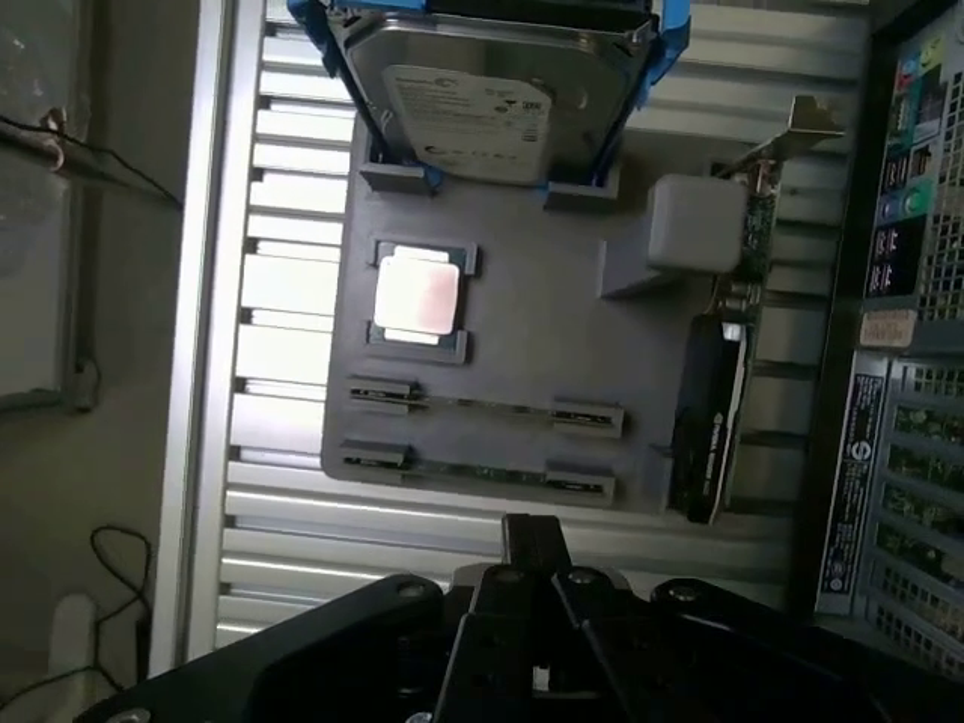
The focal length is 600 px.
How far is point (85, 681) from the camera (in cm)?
122.2
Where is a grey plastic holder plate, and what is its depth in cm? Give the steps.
Location: (550, 342)
Endpoints: (502, 495), (533, 191)
Apparent span = sqrt((533 - 502)^2 + (495 - 191)^2) = 306 px
Real span ≈ 16.8 cm
Depth = focal length * real span / apparent span = 600 * 16.8 / 306 = 32.9 cm
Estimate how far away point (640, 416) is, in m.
0.32
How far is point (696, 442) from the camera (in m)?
0.26
